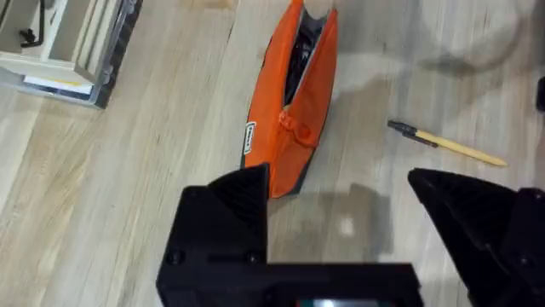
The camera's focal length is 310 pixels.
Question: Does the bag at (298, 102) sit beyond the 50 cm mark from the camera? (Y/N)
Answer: N

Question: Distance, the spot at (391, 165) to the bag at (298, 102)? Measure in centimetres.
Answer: approximately 16.0 cm

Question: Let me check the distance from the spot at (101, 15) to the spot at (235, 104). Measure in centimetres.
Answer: approximately 20.2 cm

